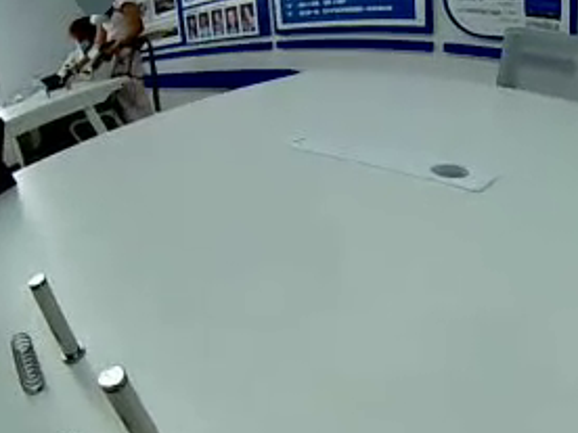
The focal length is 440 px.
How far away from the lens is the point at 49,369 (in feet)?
0.777

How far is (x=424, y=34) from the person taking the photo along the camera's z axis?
6.976ft

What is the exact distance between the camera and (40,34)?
3.879 meters

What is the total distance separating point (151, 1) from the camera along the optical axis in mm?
3802

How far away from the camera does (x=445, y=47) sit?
2.068 m

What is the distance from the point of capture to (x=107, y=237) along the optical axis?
0.394 m

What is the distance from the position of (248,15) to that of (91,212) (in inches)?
115.42

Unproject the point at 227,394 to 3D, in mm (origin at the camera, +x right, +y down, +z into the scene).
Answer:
(-32, 88, 207)

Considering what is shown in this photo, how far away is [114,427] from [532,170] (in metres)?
0.455

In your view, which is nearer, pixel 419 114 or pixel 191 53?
pixel 419 114

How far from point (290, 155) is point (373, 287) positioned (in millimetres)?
287

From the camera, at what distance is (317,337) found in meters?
0.238

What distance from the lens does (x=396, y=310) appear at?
0.251m

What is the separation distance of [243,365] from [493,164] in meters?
0.364

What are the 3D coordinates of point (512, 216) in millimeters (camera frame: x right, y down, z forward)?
(187, -4, 339)

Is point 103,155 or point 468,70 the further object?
point 468,70

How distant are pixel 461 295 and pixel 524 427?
103 millimetres

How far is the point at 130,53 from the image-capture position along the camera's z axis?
2440 millimetres

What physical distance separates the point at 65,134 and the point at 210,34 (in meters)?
1.596

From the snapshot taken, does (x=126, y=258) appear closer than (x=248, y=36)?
Yes

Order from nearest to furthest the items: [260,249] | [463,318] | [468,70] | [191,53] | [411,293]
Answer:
[463,318] → [411,293] → [260,249] → [468,70] → [191,53]

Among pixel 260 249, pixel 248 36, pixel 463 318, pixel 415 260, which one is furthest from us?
pixel 248 36

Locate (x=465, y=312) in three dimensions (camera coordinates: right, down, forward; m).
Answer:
(0.103, 0.055, 0.240)
